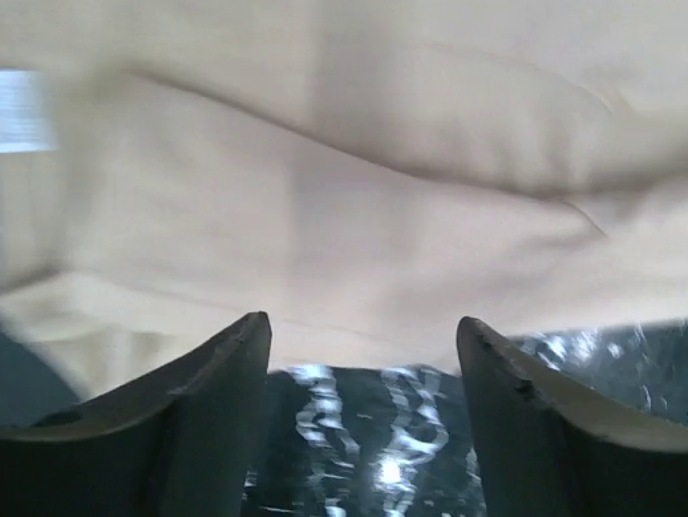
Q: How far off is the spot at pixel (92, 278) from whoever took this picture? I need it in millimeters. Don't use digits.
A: Two hundred thirty millimetres.
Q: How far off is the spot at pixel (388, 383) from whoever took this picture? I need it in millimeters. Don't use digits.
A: Two hundred sixty millimetres.
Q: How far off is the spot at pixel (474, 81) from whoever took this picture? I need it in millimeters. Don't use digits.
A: Two hundred four millimetres.
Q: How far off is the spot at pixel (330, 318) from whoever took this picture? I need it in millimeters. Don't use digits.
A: Two hundred twenty-eight millimetres.
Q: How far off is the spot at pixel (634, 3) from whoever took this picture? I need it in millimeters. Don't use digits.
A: One hundred ninety-five millimetres.
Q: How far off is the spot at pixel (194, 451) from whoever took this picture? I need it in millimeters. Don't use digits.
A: Ninety-one millimetres.
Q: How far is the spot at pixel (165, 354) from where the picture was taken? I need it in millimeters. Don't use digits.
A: Two hundred thirty millimetres.
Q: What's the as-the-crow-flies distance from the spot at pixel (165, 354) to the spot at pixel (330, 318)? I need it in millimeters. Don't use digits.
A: Seventy-four millimetres.
